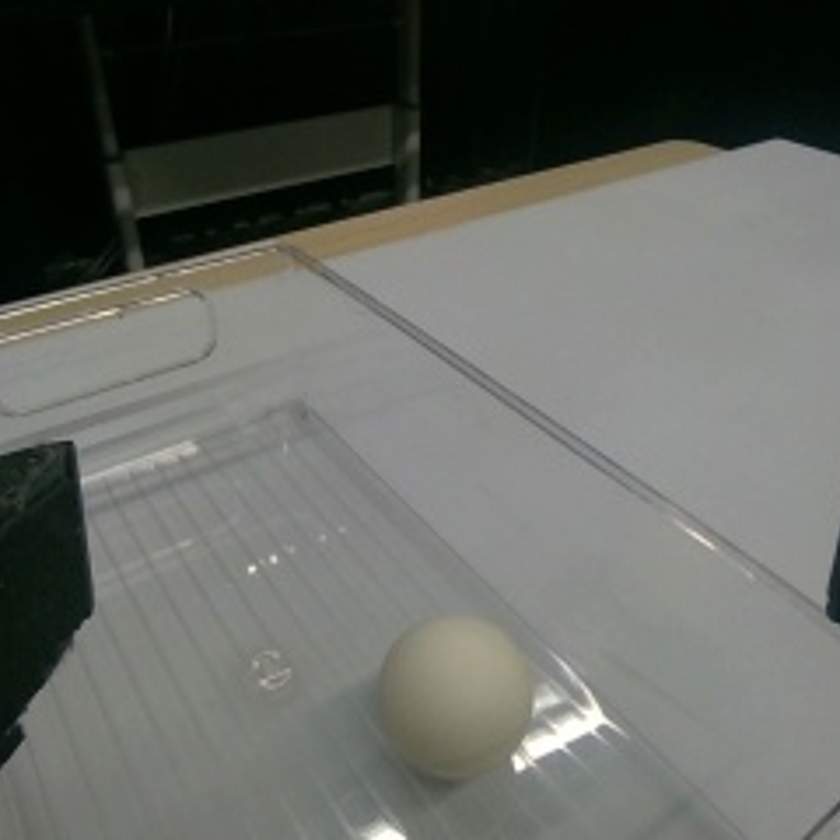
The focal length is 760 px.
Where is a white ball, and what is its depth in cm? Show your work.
Location: (456, 670)
Opposite edges: (456, 617), (456, 778)
Size in pixels = 778 - 617 = 161 px
Real size ≈ 3.9 cm
Depth = focal length * real size / size in pixels = 760 * 3.9 / 161 = 18.4 cm
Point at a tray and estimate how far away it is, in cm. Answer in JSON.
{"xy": [337, 495], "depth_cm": 29.9}
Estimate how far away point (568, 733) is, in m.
0.215
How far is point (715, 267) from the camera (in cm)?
47.6
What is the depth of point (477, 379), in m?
0.363
